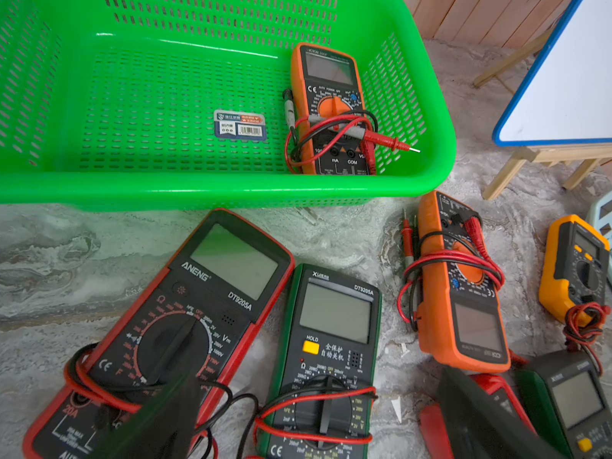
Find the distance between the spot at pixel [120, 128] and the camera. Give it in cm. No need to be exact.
26 centimeters
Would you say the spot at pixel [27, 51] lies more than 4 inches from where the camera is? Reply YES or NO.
YES
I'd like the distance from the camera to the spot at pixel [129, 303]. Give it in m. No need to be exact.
0.21 meters
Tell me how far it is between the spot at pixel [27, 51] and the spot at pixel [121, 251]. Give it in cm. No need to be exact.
17 centimeters
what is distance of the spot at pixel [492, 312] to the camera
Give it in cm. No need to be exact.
24 centimeters
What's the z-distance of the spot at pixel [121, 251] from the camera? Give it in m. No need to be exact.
0.22 meters
